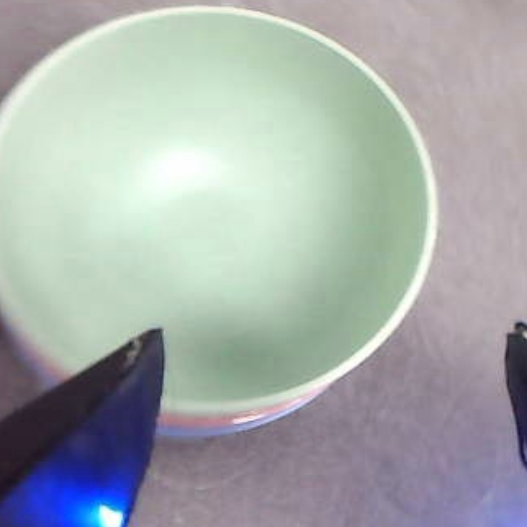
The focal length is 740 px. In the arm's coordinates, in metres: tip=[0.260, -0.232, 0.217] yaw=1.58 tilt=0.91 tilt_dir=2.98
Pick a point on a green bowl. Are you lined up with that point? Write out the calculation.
Green bowl: at (203, 200)
Going straight down, the gripper lands at: (235, 520)
Gap right in the picture ~ -0.027 m
Gap up in the picture ~ 0.132 m
Picture right, in the arm's axes = (cos(yaw), sin(yaw)) = (cos(1.58), sin(1.58)) = (-0.009, 1.000)
Picture up, in the arm's axes = (-sin(yaw), cos(yaw)) = (-1.000, -0.009)
Move = gap right * picture right + gap up * picture up = -0.027 * (-0.009, 1.000) + 0.132 * (-1.000, -0.009) = (-0.132, -0.028) m
Goal = tip + move = (0.260, -0.232) + (-0.132, -0.028) = (0.128, -0.260) m
Length of the move = sqrt((-0.132)**2 + (-0.028)**2) = 0.135 m
Lined up (within 0.02 m)? 0.135 >= 0.02, so no
